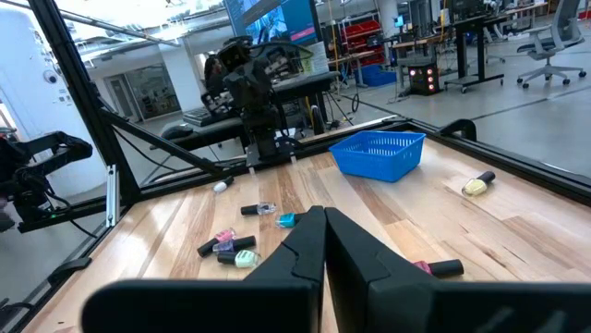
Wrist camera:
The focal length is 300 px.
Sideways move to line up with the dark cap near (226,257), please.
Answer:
left 108 mm
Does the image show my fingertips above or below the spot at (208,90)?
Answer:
below
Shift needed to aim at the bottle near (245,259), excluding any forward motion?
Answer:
left 80 mm, down 200 mm
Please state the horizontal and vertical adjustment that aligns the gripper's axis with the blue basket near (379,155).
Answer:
right 127 mm, down 103 mm
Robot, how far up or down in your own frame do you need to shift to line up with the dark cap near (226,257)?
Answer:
down 206 mm
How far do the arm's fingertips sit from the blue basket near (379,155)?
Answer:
approximately 416 mm
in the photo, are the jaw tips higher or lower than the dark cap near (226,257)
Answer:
higher
